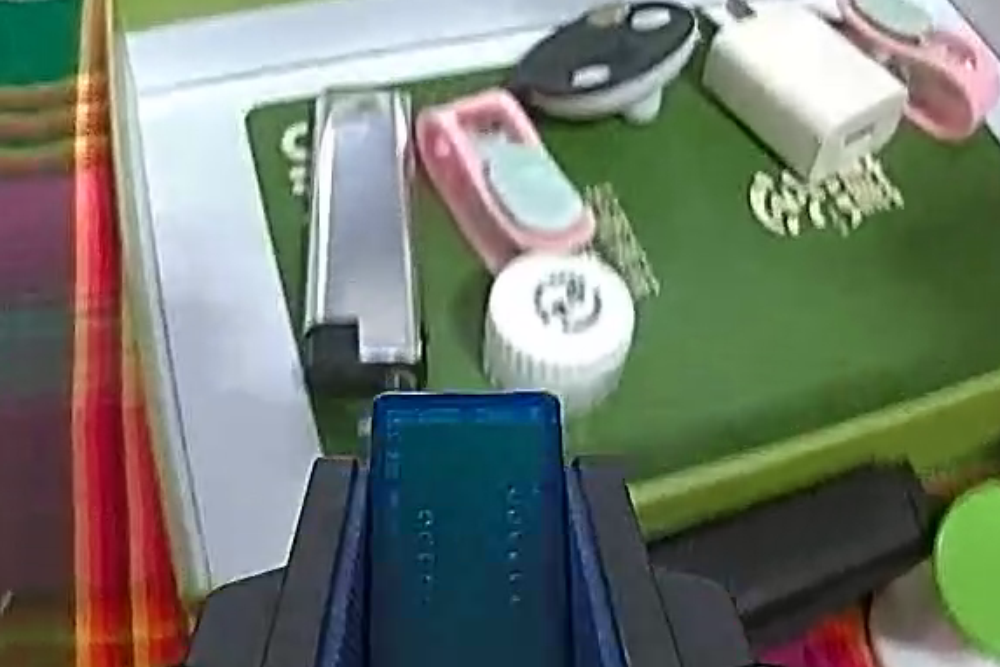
**Wiping the photo from its right edge toward its left edge, which gets reached sooner, the white charger near (782, 70) or the pink clip near (510, 219)?**
The white charger

**To shift a zoomed-in viewing window from the pink clip near (510, 219) over to the white charger near (782, 70), would the window move left or right?**
Right

